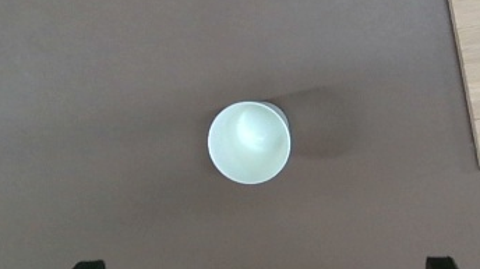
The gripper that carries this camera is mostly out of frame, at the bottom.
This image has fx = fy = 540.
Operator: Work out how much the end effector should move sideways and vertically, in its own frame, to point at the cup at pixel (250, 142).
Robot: 38 millimetres left, 57 millimetres down
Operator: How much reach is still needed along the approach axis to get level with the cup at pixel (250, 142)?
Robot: around 382 millimetres
